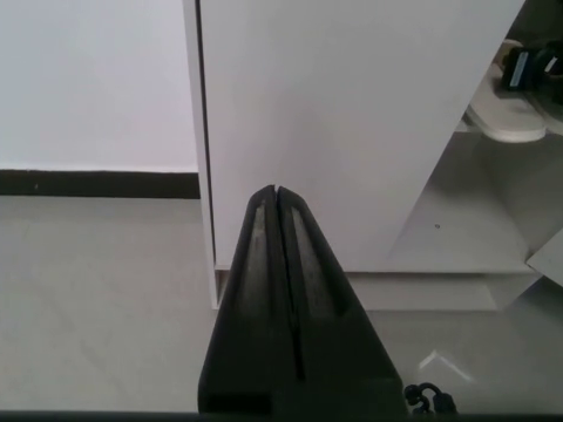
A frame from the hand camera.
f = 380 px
Query: Estimate the camera's range to the surface at (x=421, y=314).
Result: 624 mm
Query: Camera-to-surface at (x=65, y=123) range?
Result: 581 mm
Query: distance camera the surface at (x=487, y=327)
Result: 623 mm
